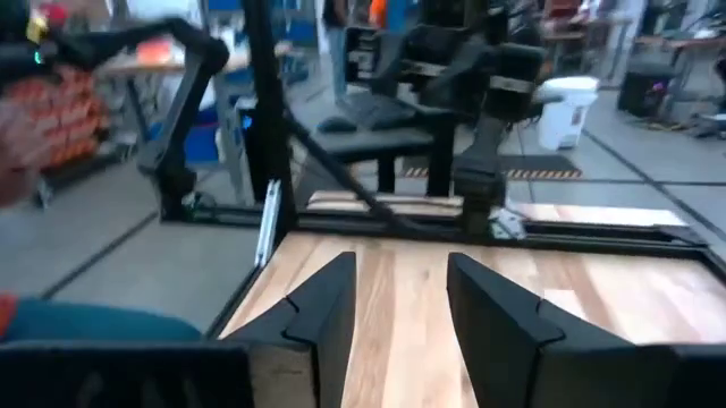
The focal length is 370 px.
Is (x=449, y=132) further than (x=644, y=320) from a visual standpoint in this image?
Yes

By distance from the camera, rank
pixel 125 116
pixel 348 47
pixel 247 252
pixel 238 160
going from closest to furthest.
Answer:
1. pixel 348 47
2. pixel 247 252
3. pixel 238 160
4. pixel 125 116

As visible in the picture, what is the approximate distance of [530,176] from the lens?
117.83 inches

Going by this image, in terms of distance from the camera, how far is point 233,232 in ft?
7.607

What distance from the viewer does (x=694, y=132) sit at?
3.618m

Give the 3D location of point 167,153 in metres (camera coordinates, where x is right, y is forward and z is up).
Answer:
(-0.382, 0.694, 0.100)

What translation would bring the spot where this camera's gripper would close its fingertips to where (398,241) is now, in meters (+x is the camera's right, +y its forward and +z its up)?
(0.047, 0.581, -0.049)

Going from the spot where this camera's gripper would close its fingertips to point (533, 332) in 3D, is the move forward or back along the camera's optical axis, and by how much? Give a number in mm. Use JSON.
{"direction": "back", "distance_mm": 48}

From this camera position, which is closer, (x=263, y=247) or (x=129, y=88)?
(x=263, y=247)

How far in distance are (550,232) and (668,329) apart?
234 millimetres

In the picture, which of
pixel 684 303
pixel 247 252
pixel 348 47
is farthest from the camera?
pixel 247 252

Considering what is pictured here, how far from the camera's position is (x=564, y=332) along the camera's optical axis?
6.1 cm

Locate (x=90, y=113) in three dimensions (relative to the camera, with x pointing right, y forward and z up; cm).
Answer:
(-252.8, 329.9, 84.0)

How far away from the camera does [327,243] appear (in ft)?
2.276

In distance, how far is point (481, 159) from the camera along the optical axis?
61.1 cm

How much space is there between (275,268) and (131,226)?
229.8 centimetres

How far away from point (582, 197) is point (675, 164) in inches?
46.76

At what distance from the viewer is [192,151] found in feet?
7.664

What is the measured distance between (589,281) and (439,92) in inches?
18.16

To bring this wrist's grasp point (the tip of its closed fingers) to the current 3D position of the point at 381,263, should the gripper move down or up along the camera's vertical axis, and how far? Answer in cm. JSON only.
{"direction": "down", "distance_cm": 8.0}

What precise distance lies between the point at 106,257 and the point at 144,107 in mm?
1004

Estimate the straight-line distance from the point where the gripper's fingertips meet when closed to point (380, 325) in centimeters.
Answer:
42.4

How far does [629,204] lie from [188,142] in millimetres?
2988

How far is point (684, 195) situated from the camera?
8.583 feet

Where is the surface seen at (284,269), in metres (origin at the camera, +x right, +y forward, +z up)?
(-0.143, 0.626, -0.108)

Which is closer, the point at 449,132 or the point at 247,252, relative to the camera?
the point at 449,132

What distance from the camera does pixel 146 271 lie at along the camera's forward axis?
1.985 metres
